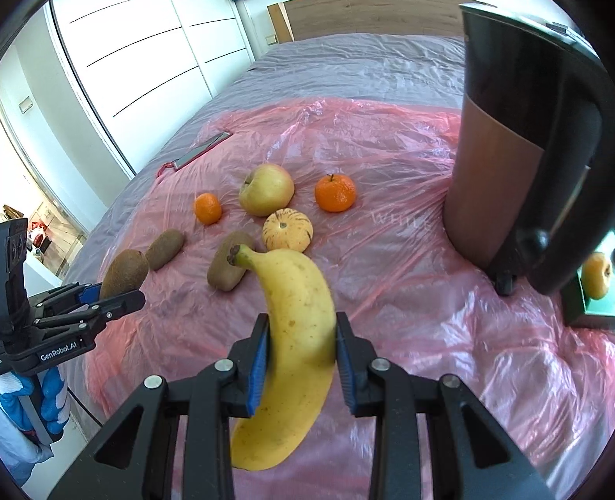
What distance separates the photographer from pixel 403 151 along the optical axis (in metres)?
0.293

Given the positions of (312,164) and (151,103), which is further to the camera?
(151,103)

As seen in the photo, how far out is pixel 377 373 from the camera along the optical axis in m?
0.071

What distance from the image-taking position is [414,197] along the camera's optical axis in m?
0.256

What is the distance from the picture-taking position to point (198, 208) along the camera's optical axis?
0.311m

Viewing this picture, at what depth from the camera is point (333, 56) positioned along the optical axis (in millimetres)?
897

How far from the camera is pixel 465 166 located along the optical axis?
16.9 cm

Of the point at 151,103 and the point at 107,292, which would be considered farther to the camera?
the point at 151,103

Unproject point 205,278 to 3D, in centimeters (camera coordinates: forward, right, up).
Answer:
(26.4, -11.9, -3.3)

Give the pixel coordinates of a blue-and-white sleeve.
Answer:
(47, 397)

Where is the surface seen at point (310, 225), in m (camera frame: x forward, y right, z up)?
(0.247, 0.003, 0.025)

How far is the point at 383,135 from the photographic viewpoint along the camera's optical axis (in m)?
0.323

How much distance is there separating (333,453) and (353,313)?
115 millimetres

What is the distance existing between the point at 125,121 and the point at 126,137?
74 mm

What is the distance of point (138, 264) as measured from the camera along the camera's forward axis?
16.7cm

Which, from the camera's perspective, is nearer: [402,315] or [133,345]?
[402,315]

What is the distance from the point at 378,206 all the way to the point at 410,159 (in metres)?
0.096

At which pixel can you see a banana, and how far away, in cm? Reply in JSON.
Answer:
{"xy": [296, 339], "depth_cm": 9.3}

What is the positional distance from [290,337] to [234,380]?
1.20 inches
